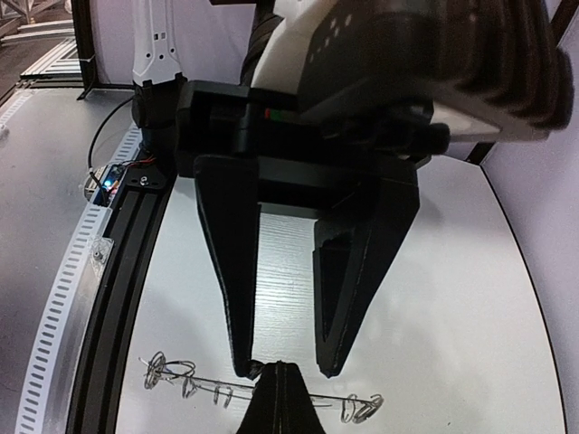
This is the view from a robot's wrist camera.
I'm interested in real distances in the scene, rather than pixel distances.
The Euclidean distance from the spot at pixel [516, 402] to the spot at pixel [166, 274] measures 0.565 m.
The Euclidean distance from the spot at pixel [69, 210] to the spot at pixel [182, 321] measures 0.255 m.
The Euclidean distance from the spot at pixel [153, 288] to the spot at pixel [533, 145] measures 0.819 m.
The z-distance from the camera to the spot at pixel [166, 274] is 0.381 m.
Of the two, the spot at pixel [533, 145] and the spot at pixel [153, 288], the one nearest the camera is the spot at pixel [153, 288].
